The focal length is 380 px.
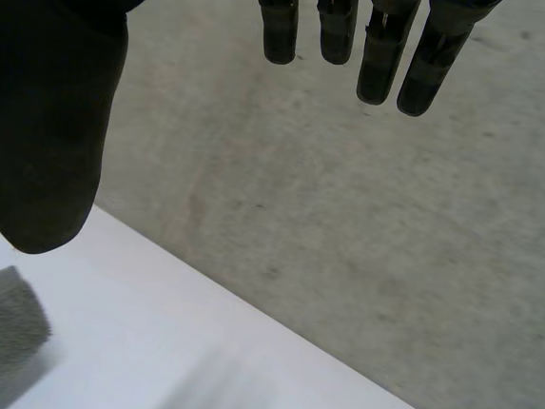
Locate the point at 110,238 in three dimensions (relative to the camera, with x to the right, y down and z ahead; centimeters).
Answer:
(-28.5, 5.9, 65.3)

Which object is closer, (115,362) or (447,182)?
(115,362)

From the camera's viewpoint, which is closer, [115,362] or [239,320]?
[115,362]

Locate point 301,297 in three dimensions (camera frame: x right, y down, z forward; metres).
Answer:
(0.050, 0.163, 0.667)

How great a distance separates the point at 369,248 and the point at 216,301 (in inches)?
10.76

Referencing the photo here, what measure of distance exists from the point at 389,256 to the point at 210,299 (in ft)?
1.008

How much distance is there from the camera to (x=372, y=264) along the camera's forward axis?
24.97 inches

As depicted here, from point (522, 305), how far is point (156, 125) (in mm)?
688

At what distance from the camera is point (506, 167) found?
0.575m

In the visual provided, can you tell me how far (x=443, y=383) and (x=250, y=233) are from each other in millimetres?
406

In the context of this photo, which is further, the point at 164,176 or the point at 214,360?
the point at 164,176

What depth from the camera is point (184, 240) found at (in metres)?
0.707

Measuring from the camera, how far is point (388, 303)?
635 mm

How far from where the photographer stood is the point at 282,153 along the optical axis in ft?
2.129

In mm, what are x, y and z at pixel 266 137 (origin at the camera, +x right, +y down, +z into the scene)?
(-10, -117, 652)

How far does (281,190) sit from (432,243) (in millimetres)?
262

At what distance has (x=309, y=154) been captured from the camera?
63.9cm

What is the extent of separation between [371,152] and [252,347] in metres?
0.362

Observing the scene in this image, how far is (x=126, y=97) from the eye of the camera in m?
0.705

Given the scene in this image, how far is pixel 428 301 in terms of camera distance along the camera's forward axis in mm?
620

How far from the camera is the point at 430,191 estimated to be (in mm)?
602
